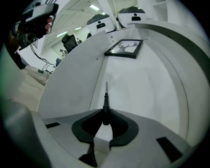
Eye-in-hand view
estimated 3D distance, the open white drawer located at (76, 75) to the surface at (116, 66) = 137mm
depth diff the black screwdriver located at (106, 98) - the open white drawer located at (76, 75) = 25mm
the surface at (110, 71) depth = 169mm
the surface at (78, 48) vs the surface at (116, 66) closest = The surface at (78, 48)
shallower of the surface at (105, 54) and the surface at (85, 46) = The surface at (85, 46)
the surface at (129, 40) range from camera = 253mm
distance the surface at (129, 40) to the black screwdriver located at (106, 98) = 395mm
